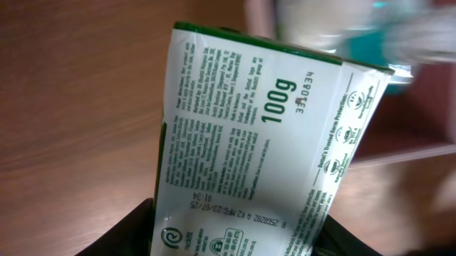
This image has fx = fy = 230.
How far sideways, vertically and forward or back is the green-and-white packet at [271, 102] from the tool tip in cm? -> Right: 1.2 cm, then up: 5.1 cm, then back: 1.3 cm.
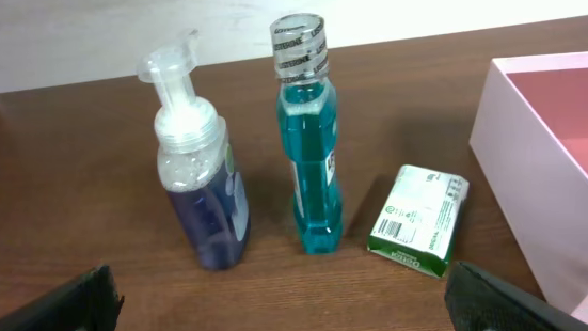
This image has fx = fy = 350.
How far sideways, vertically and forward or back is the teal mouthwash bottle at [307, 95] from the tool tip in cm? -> Right: 1.3 cm, then up: 1.7 cm, then forward: 12.5 cm.
